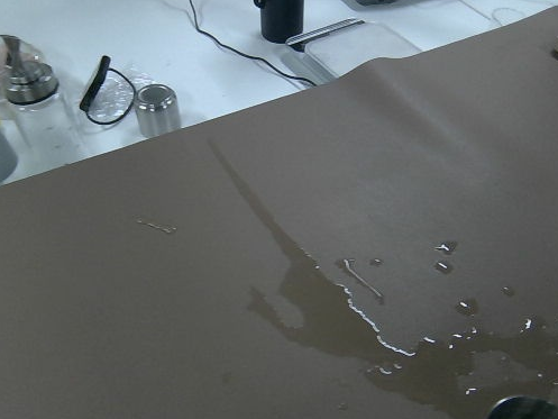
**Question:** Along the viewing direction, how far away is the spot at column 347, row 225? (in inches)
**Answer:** 18.0

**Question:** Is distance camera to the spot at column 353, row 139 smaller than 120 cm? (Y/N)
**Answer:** Y

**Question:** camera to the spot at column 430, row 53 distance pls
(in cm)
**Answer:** 63.7

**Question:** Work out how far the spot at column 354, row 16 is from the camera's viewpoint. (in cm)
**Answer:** 91.6

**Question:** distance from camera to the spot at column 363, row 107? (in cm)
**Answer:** 56.8

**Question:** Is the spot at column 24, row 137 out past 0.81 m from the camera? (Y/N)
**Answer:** N

